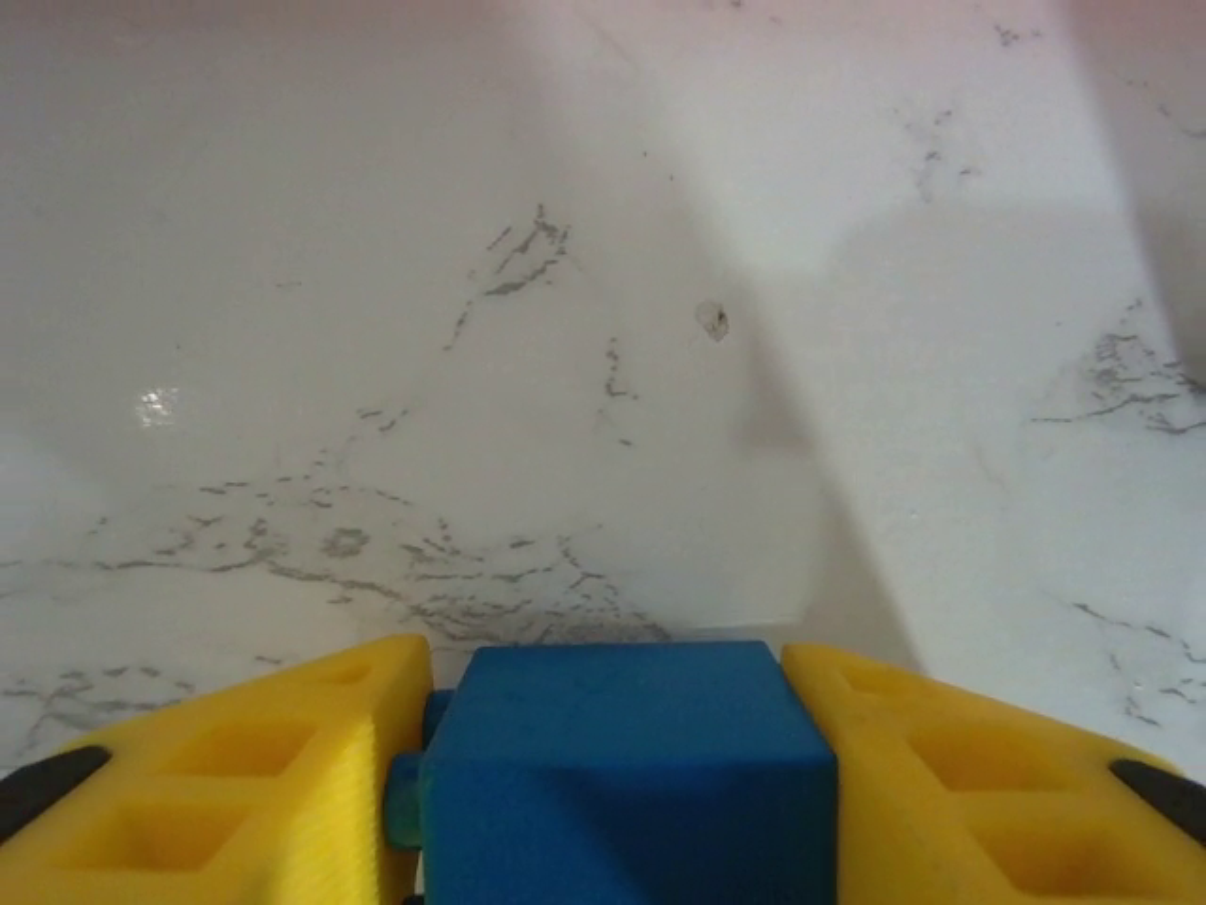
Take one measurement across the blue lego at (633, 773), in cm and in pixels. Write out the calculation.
True size ≈ 4.0 cm
Opposite edges: (419, 773), (835, 773)
Size in the image = 835 - 419 = 416 px
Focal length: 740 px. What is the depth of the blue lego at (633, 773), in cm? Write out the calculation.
Depth = focal length × true size / size in the image = 740 × 4.0 / 416 = 7.1 cm
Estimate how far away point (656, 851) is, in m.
0.069
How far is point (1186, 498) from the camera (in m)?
0.108
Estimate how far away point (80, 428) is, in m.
0.093
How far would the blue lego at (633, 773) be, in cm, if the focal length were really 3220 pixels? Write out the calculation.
Depth = focal length × true size / size in the image = 3220 × 4.0 / 416 = 31.0 cm
